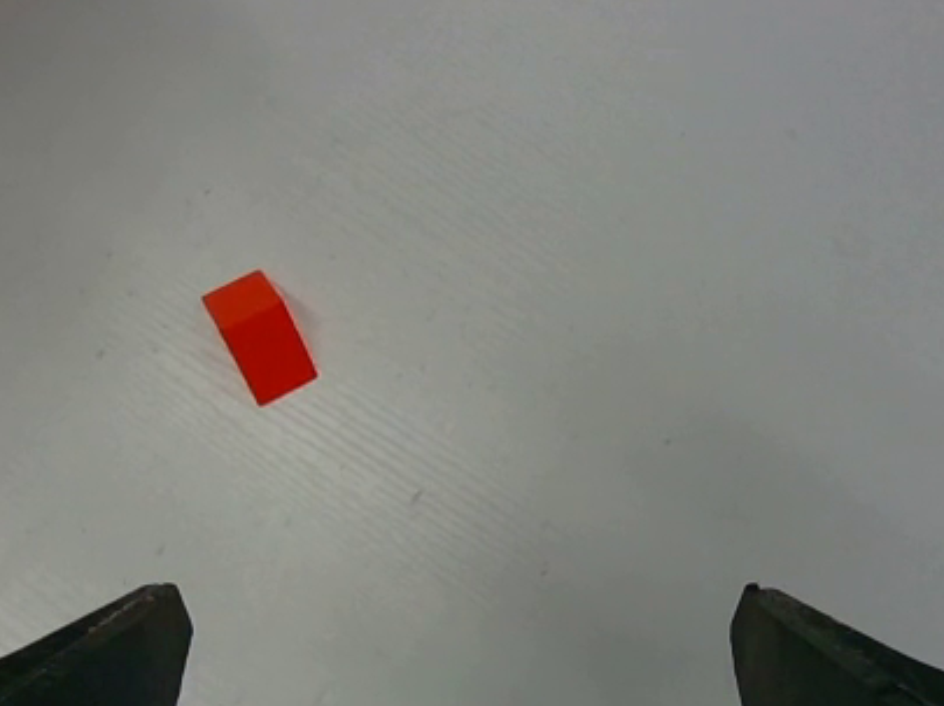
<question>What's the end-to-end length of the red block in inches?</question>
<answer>approximately 1.8 in</answer>
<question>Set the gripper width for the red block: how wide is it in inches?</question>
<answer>approximately 0.9 in</answer>
